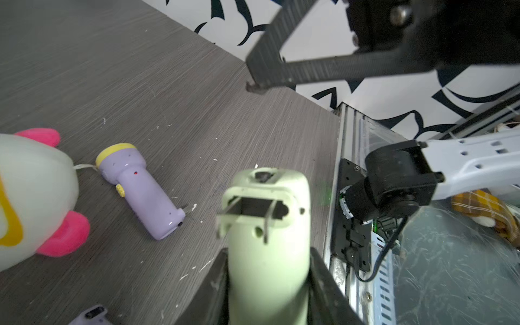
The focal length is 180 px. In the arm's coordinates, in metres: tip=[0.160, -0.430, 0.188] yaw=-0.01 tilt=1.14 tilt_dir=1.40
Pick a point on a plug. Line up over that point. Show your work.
Plug: pixel (266, 224)
Where the gripper would land: (265, 258)
Offset right in the image: about -0.014 m
Offset up in the image: about 0.003 m
Image right, in the arm's axes = (cos(yaw), sin(yaw)) = (cos(-0.01), sin(-0.01)) = (1.000, -0.010)
Image up, in the arm's axes = (-sin(yaw), cos(yaw)) = (0.010, 1.000)
Move = offset right * image right + offset up * image up = -0.014 * (1.000, -0.010) + 0.003 * (0.010, 1.000) = (-0.014, 0.003) m
Target = tip + move = (0.160, -0.430) + (-0.014, 0.003) = (0.146, -0.427) m
Distance to move = sqrt((-0.014)^2 + 0.003^2) = 0.014 m
Already lined up (within 0.02 m)? 0.014 < 0.02, so yes
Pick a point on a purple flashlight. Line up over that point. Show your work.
Purple flashlight: pixel (140, 191)
Where the gripper would land: (265, 258)
Offset right in the image: about -0.111 m
Offset up in the image: about 0.084 m
Image right, in the arm's axes = (cos(yaw), sin(yaw)) = (cos(-0.01), sin(-0.01)) = (1.000, -0.010)
Image up, in the arm's axes = (-sin(yaw), cos(yaw)) = (0.010, 1.000)
Move = offset right * image right + offset up * image up = -0.111 * (1.000, -0.010) + 0.084 * (0.010, 1.000) = (-0.110, 0.085) m
Target = tip + move = (0.160, -0.430) + (-0.110, 0.085) = (0.050, -0.345) m
Distance to move = sqrt((-0.110)^2 + 0.085^2) = 0.139 m
Already lined up (within 0.02 m)? 0.139 >= 0.02, so no
